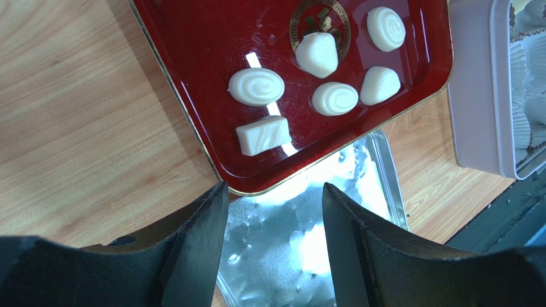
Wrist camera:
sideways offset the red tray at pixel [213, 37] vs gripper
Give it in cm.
4.2 centimeters to the left.
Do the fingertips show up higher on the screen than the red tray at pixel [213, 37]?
No.
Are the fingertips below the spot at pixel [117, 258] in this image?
No.
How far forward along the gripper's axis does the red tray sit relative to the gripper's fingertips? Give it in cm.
Estimated 9.4 centimeters.
